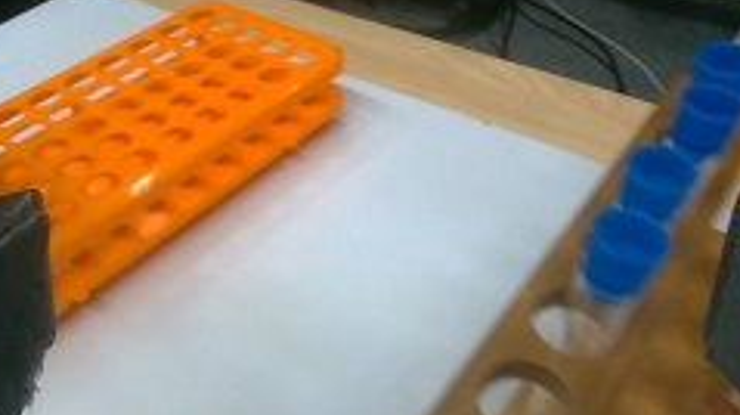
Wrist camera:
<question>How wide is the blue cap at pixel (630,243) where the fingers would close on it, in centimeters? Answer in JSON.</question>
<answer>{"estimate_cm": 1.5}</answer>
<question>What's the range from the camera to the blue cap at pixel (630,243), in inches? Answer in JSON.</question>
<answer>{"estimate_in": 6.1}</answer>
